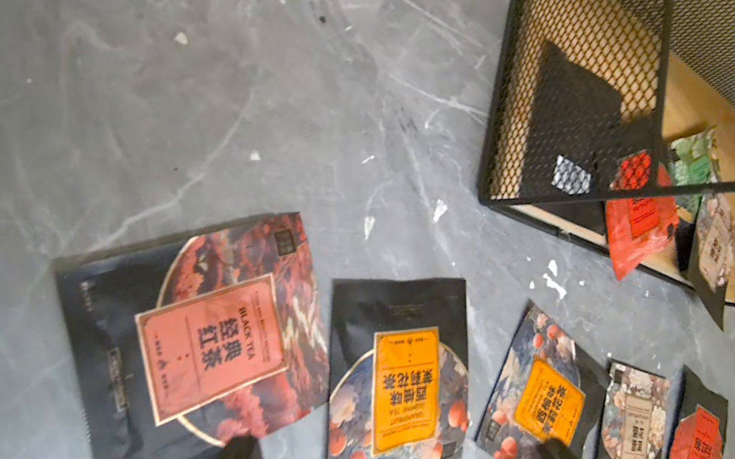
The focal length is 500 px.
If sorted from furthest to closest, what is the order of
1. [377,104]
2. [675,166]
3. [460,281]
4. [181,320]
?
[675,166] > [460,281] > [377,104] > [181,320]

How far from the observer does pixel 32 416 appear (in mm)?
169

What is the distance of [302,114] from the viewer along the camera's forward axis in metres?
0.214

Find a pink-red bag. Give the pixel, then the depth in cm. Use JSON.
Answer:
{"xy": [212, 346], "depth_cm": 19.5}

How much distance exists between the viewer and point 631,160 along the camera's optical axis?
0.309m

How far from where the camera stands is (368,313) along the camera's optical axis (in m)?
0.233

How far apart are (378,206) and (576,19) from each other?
171mm

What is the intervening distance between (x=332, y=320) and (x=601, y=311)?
0.202 metres

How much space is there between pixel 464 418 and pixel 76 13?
240 mm

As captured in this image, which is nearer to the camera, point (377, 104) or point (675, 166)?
point (377, 104)

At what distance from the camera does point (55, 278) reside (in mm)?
170

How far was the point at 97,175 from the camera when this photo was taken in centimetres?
17.6

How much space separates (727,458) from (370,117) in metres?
0.434

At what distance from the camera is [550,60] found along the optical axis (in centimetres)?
27.5

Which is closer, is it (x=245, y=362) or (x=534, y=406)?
(x=245, y=362)

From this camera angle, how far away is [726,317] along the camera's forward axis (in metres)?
0.429

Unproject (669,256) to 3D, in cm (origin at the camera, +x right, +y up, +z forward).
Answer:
(21.5, -1.7, 34.6)

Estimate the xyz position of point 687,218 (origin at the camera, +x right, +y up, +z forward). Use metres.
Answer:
(0.234, 0.008, 0.351)
